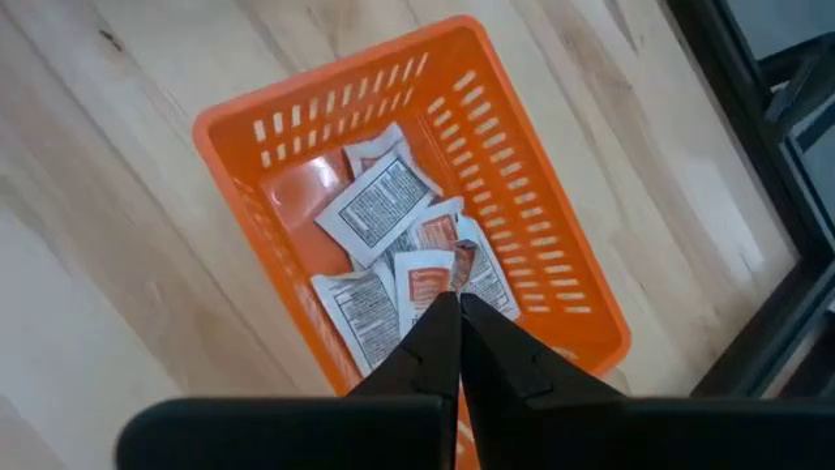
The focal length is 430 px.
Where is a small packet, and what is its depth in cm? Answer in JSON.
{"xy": [355, 294], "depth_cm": 18.6}
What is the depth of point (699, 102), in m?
0.277
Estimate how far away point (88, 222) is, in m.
0.162
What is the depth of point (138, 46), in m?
0.173
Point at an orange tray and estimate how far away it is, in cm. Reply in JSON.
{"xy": [427, 82], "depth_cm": 18.4}
